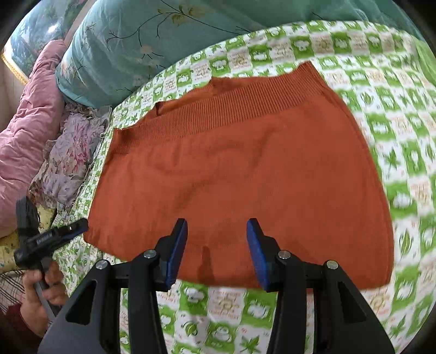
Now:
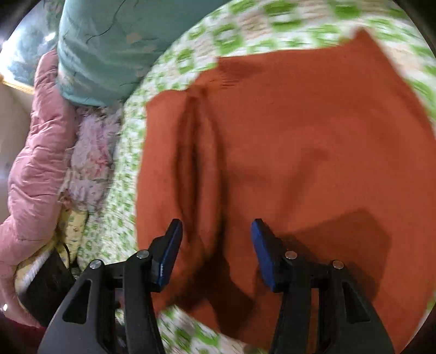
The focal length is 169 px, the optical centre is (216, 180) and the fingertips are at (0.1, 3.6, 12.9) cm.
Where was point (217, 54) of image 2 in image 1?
[211, 75]
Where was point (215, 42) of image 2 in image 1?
[211, 67]
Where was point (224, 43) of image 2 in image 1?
[217, 69]
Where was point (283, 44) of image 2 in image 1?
[256, 73]
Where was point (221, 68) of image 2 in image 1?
[212, 85]
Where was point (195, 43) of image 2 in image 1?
[195, 65]
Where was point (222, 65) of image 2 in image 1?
[213, 83]
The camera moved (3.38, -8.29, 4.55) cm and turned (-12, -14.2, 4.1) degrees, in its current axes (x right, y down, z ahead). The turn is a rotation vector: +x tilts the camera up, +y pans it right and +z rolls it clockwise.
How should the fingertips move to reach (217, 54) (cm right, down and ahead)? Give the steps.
In image 1: (211, 75)
Lens distortion: too large to triangulate
Estimated depth: about 18.8 cm
Right of the camera: about 0.2 cm
Down from the camera: about -17.8 cm
Offset = (right, down, depth) - fingertips = (0.2, -17.8, 18.8) - (0.1, 3.6, 12.9) = (0.1, -21.4, 5.9) cm
Between the fingers? no
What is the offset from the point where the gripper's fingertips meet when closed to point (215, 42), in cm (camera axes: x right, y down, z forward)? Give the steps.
In image 1: (211, 67)
Lens distortion: too large to triangulate
Estimated depth: about 17.9 cm
Right of the camera: about -0.1 cm
Down from the camera: about -19.6 cm
Offset = (right, down, depth) - fingertips = (-0.1, -19.6, 17.9) - (0.1, 3.6, 12.9) = (-0.2, -23.2, 5.0) cm
Between the fingers? no
